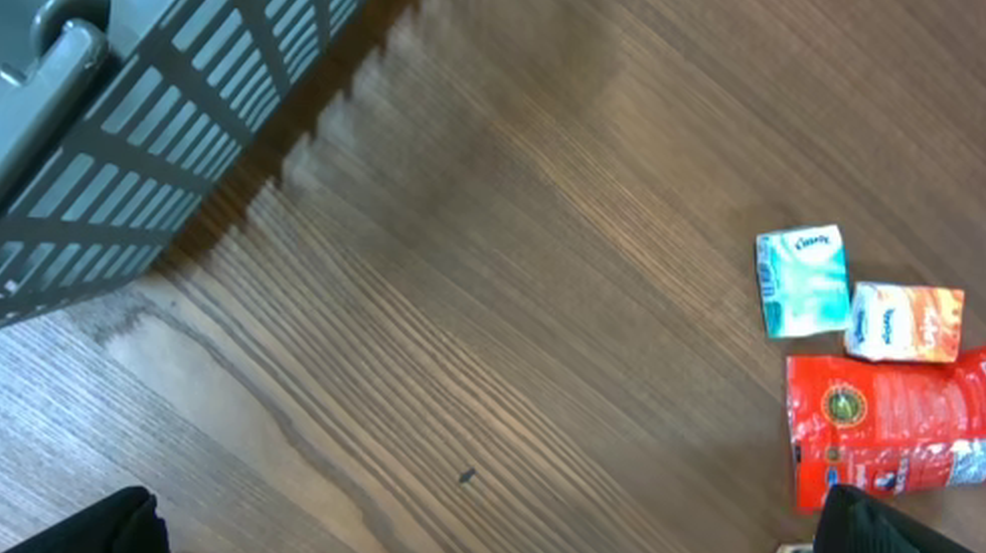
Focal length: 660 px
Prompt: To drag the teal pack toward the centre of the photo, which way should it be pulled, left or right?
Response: Left

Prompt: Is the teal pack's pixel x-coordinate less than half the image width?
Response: No

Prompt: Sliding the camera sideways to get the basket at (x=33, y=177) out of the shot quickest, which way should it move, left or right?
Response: Right

